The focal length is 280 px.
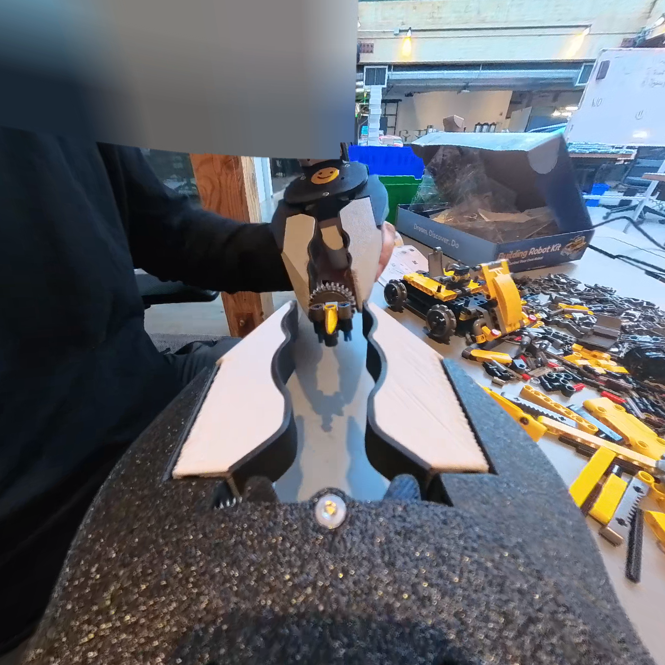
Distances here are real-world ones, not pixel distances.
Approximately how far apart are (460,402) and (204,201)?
1219mm

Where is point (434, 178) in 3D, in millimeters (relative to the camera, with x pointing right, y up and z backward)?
(230, 346, -627)

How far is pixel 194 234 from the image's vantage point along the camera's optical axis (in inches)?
14.36

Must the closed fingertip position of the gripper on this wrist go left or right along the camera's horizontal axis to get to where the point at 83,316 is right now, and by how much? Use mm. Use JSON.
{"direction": "left", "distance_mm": 189}

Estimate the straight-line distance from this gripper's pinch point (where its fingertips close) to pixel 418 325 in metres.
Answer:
0.225

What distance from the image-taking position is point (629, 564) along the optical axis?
5.85 inches

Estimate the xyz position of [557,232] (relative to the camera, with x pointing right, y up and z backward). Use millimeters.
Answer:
(395, 176, -490)

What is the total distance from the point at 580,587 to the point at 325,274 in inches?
9.61

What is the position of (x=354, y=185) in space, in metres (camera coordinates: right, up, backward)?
(0.017, 0.117, -0.223)

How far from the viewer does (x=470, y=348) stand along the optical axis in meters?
0.295

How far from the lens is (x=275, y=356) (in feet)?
0.316

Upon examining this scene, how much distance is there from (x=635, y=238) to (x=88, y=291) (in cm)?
106.7

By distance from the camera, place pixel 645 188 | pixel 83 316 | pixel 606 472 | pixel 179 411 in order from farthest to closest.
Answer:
pixel 645 188, pixel 83 316, pixel 606 472, pixel 179 411

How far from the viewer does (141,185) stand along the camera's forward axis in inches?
12.81

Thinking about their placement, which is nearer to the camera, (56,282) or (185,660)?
(185,660)

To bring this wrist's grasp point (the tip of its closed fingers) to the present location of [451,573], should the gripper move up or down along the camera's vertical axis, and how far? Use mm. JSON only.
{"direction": "down", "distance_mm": 52}

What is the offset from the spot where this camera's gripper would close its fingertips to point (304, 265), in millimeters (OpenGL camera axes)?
(-19, 32, -39)

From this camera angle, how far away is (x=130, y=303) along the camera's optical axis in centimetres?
26.7

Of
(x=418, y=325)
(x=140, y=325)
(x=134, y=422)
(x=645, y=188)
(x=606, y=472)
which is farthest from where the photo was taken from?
(x=645, y=188)

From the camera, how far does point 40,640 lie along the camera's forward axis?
4.1cm

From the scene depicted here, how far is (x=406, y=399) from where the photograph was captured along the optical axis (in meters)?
0.080

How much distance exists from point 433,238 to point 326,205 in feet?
1.398

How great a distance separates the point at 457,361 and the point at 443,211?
44.6 centimetres

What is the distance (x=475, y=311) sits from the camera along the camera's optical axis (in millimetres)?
304

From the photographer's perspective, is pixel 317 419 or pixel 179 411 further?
pixel 317 419

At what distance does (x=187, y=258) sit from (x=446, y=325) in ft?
1.108

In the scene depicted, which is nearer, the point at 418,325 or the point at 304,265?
the point at 304,265
